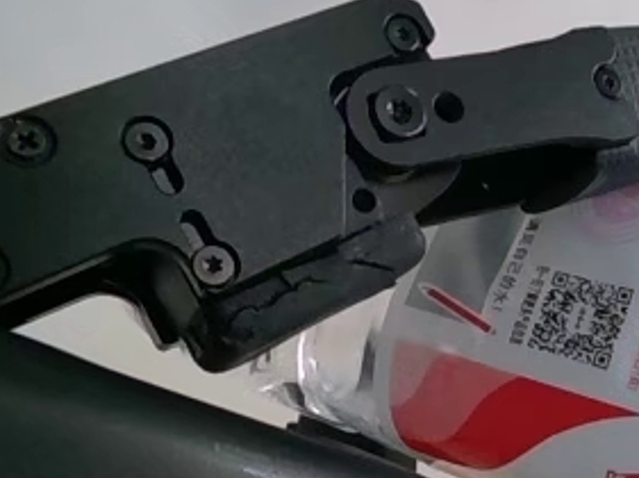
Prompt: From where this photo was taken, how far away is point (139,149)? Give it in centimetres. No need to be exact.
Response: Roughly 8 cm.

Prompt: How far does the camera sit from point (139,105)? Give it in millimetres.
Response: 79 mm, roughly.

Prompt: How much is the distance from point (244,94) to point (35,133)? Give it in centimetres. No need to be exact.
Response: About 2 cm.

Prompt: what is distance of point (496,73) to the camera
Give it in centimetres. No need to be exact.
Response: Point (496,73) sits about 9 cm away.

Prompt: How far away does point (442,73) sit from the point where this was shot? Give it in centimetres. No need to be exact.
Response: Estimated at 9 cm.

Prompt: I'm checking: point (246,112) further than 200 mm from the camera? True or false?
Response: false

